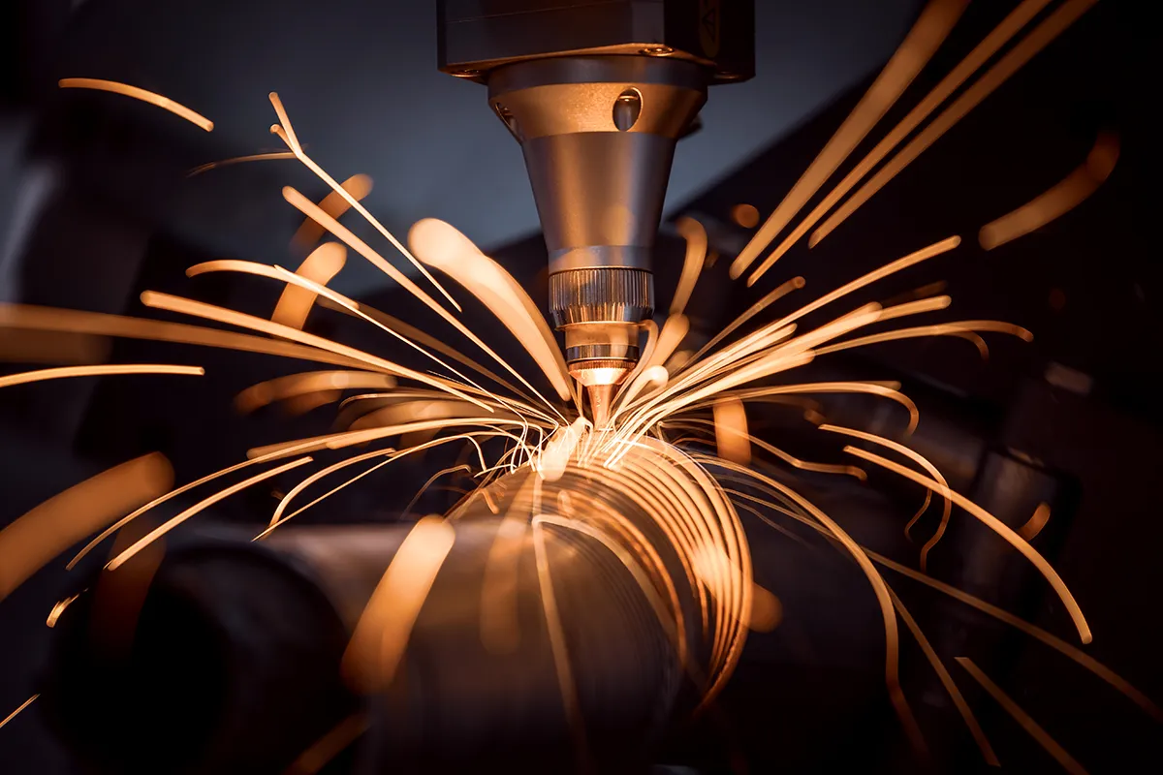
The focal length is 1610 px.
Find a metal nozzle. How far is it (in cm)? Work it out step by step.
Position in the image: (600, 188)
Edges: (597, 56), (600, 421)
Apparent size = sqrt((600 - 597)^2 + (421 - 56)^2) = 365 px
True size: about 12.8 cm
Depth = focal length * true size / apparent size = 1610 * 12.8 / 365 = 56.5 cm
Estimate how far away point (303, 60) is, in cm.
66.1
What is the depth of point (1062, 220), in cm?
65.1
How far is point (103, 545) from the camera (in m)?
0.64
